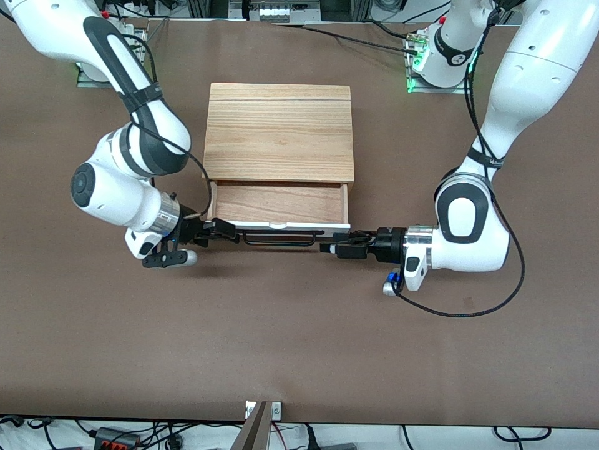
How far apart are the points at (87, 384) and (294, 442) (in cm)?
51.6
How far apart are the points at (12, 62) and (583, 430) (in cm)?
187.7
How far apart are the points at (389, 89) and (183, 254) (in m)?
0.875
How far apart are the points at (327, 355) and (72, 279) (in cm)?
68.7
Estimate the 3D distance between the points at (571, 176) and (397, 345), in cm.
71.5
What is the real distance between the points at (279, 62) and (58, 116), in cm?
69.6
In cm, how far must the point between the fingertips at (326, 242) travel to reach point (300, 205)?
13.8
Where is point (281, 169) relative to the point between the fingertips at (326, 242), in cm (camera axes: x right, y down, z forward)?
-10.0, -16.8, 3.0
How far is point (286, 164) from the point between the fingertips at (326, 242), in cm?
20.2
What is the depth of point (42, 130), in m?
1.216
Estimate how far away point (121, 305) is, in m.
1.046
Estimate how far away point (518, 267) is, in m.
1.078
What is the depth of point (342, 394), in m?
0.978
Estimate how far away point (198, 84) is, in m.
1.268
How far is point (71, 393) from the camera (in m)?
0.977
